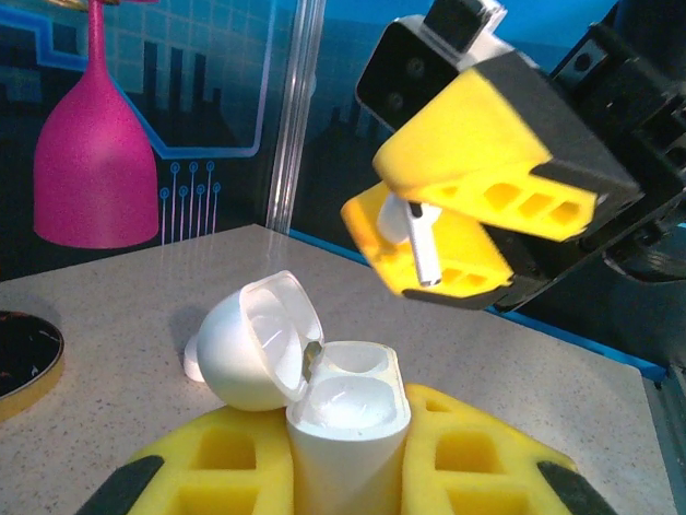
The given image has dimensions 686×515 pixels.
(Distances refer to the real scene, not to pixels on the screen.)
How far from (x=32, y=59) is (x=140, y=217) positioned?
0.297 m

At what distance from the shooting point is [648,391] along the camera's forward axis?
1.872 feet

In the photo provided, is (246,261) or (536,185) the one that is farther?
(246,261)

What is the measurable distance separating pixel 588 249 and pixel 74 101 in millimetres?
308

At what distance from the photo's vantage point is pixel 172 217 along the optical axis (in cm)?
69.0

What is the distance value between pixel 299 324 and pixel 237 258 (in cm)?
63.1

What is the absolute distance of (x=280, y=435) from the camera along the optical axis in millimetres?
67

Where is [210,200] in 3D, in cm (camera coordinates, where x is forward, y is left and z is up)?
(75.1, 23.5, 10.0)

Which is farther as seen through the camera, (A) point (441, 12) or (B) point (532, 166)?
(A) point (441, 12)

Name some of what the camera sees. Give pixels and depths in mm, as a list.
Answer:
- white charging case (344, 456): 62 mm

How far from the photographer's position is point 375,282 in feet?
2.330

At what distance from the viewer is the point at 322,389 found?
0.071 metres

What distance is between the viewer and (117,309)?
0.487 metres

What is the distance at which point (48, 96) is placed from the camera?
480mm

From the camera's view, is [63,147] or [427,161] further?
[63,147]

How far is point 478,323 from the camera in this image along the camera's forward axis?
63.6 centimetres

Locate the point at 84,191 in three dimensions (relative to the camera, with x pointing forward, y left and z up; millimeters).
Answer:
(282, 173, 44)

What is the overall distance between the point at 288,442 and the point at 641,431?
0.537m
